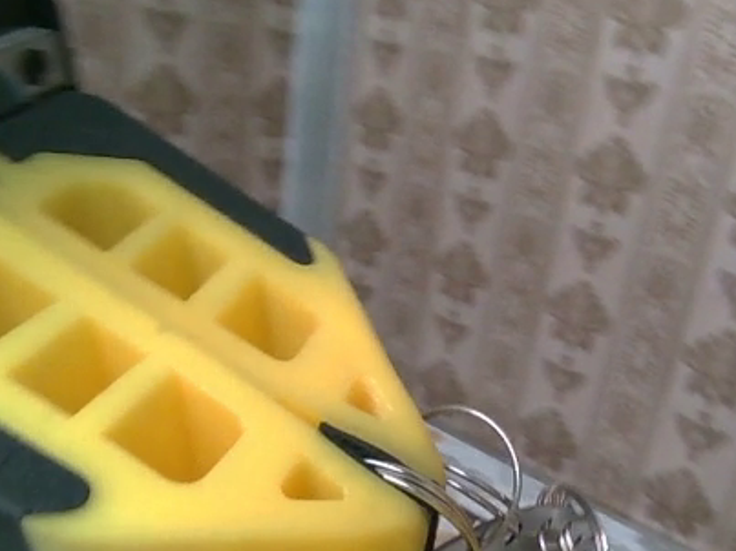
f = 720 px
**Question:** How much farther into the scene does pixel <523, 88> lie than pixel <35, 185>? Answer in a sentence.
**Answer:** Compared with pixel <35, 185>, pixel <523, 88> is farther from the lens by 59.6 cm.

**Question:** Roughly how far is pixel <35, 185> from pixel <305, 429> in the actual scene? Answer in a sentence.
**Answer:** The Euclidean distance from pixel <35, 185> to pixel <305, 429> measures 4.3 cm.

**Question:** Between pixel <504, 265> and pixel <305, 429>, what's closest to the camera? Answer in a sentence.
**Answer:** Of pixel <504, 265> and pixel <305, 429>, the shallower in depth is pixel <305, 429>.

**Question:** dist pixel <185, 50> to pixel <523, 88>? Answer in a sentence.
**Answer:** The direct distance between pixel <185, 50> and pixel <523, 88> works out to 32.9 cm.

**Question:** Which one's nearer, pixel <128, 436> or pixel <185, 50>? Answer in a sentence.
**Answer:** Comparing pixel <128, 436> with pixel <185, 50>, the nearer to the camera is pixel <128, 436>.

